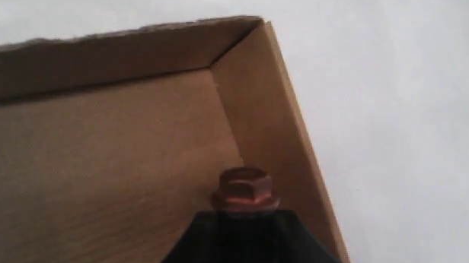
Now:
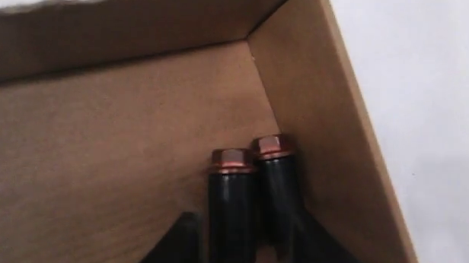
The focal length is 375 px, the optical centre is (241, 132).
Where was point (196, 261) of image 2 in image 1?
on the gripper
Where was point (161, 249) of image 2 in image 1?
on the gripper
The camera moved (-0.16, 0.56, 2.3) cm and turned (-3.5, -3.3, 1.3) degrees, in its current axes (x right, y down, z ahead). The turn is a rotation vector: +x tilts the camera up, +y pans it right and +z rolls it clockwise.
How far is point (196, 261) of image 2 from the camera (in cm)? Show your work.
Same point in image 1: it moves with the camera, so can't triangulate
Depth ~ 10.3 cm
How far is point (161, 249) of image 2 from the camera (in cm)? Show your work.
Same point in image 1: it moves with the camera, so can't triangulate
Depth ~ 9.1 cm
